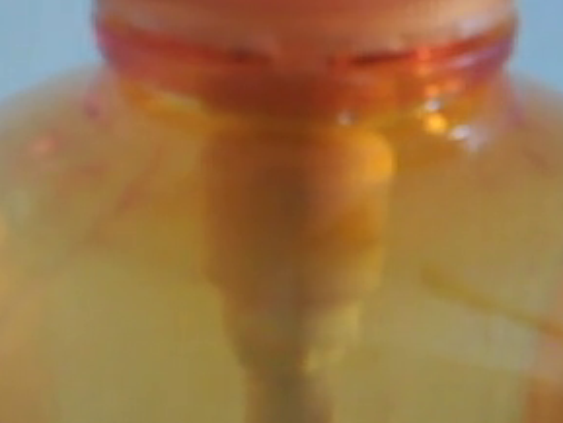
The spot at pixel <536, 2> — depth?

47.7 centimetres.

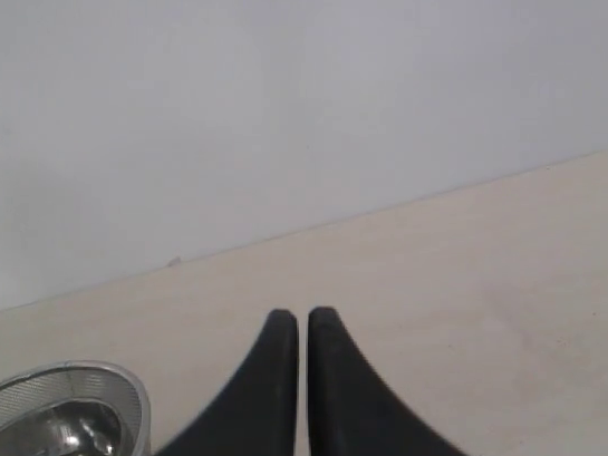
The spot at pixel <357, 186> — depth?

68.4 centimetres.

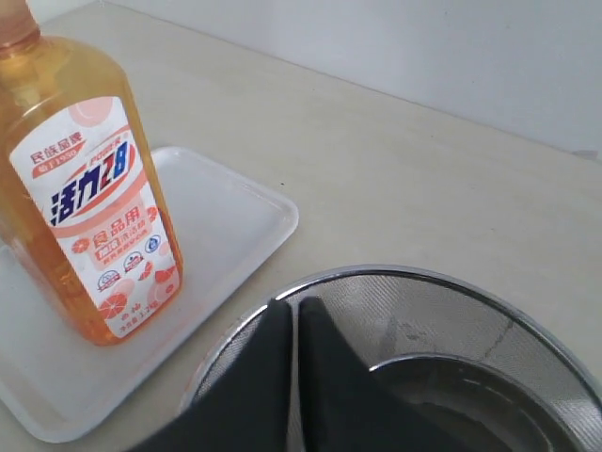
The spot at pixel <412, 24> — depth?

51.4 centimetres.

